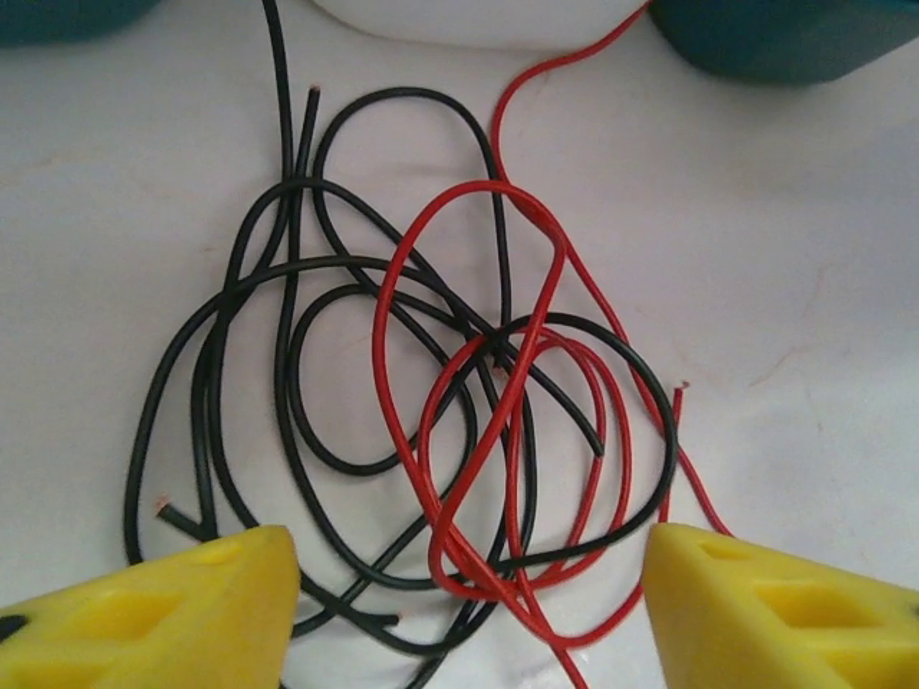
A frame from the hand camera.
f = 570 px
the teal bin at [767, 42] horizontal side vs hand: Right.
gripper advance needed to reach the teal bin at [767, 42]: 19.3 cm.
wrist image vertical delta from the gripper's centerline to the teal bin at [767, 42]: Up 8.4 cm.
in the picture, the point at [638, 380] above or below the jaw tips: Above.
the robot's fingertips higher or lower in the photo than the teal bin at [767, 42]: Lower.
